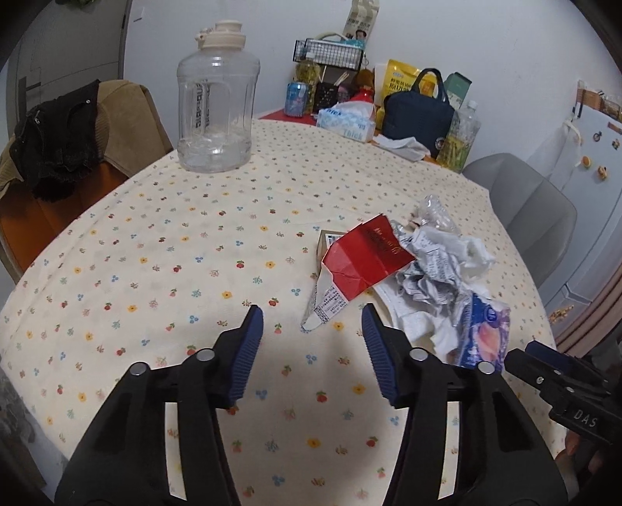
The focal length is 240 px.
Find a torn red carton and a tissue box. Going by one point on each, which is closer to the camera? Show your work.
Torn red carton: pixel (368, 253), depth ≈ 18.7 cm
Tissue box: pixel (355, 127), depth ≈ 52.5 cm
Depths: 18.7 < 52.5
Closer to the camera: torn red carton
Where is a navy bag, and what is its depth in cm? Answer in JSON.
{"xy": [420, 116], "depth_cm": 58.2}
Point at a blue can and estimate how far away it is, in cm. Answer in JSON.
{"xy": [296, 97], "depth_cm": 61.4}
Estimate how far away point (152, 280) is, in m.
0.168
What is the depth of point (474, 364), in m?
0.138
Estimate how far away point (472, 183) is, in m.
0.536
